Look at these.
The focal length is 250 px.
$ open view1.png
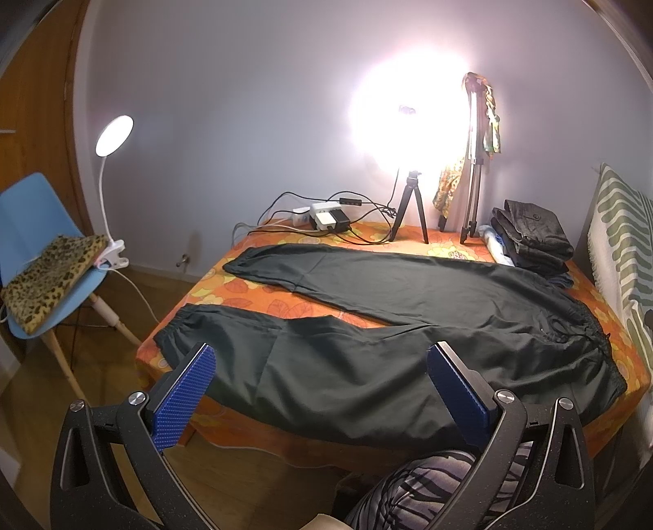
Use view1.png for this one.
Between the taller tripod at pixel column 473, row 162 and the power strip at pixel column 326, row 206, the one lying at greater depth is the power strip.
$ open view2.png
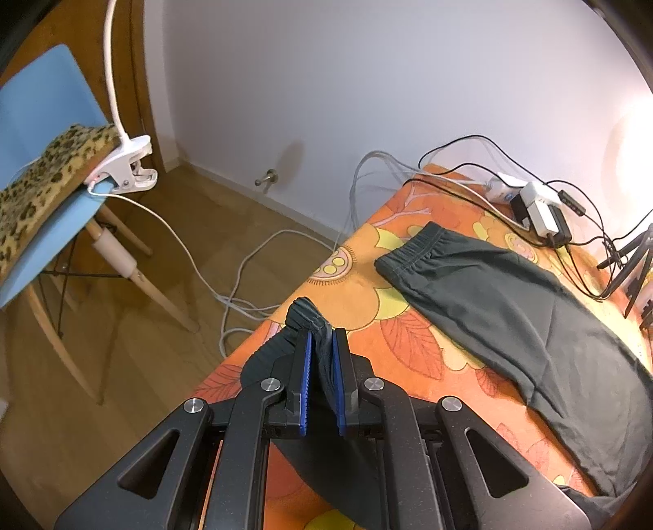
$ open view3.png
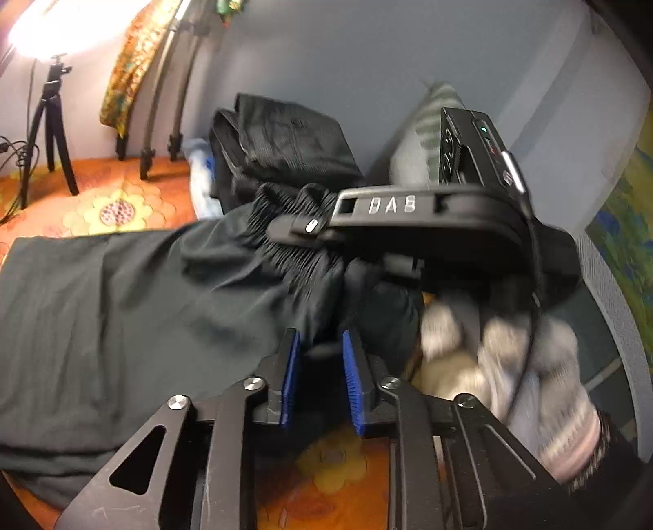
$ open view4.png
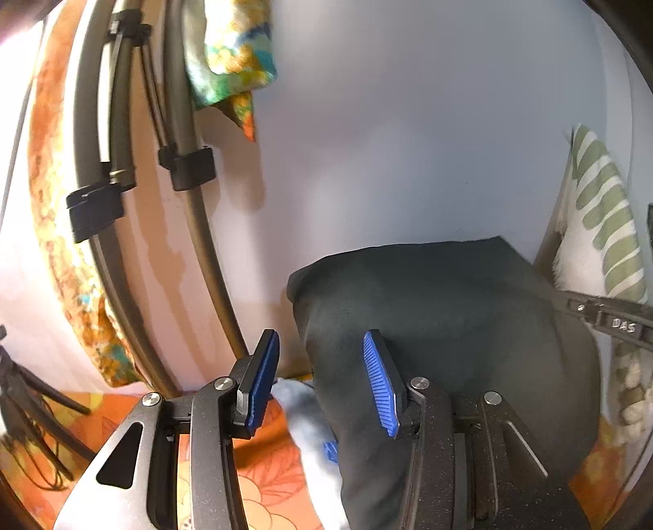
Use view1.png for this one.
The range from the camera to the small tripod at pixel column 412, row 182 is 569 mm.
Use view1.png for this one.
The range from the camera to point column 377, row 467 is 345 mm.
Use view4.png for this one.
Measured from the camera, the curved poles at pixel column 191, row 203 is 124 mm away.
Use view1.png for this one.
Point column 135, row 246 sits 1145 mm from the camera.
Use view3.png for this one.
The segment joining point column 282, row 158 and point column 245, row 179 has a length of 56 mm.
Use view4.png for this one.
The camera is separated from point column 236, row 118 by 109 mm.
